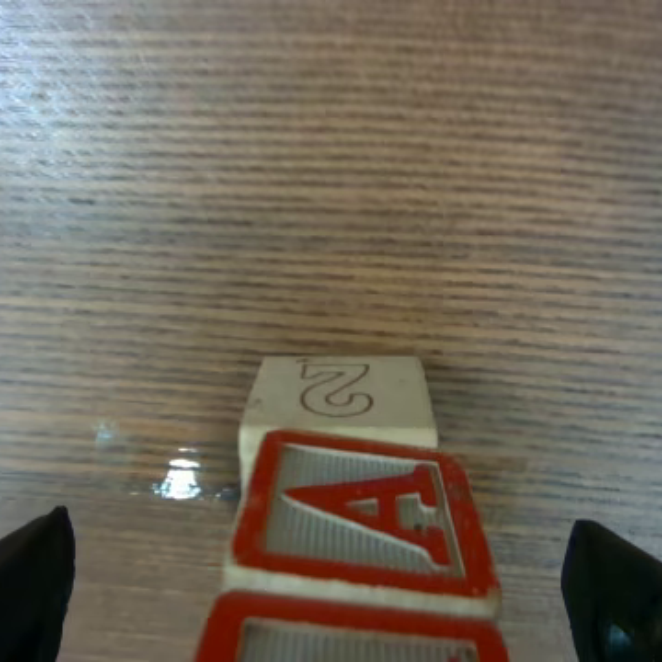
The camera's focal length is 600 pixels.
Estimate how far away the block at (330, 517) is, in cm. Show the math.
Real span ≈ 2.9 cm
Edges: (240, 507), (483, 535)
Span in pixels = √((483 - 240)² + (535 - 507)²) = 245 px
Depth = focal length · real span / span in pixels = 600 · 2.9 / 245 = 7.1 cm
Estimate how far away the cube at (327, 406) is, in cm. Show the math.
Real span ≈ 3.2 cm
Edges: (241, 423), (425, 388)
Span in pixels = √((425 - 241)² + (423 - 388)²) = 187 px
Depth = focal length · real span / span in pixels = 600 · 3.2 / 187 = 10.3 cm
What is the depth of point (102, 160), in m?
0.107
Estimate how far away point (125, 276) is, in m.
0.114
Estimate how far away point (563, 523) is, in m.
0.127
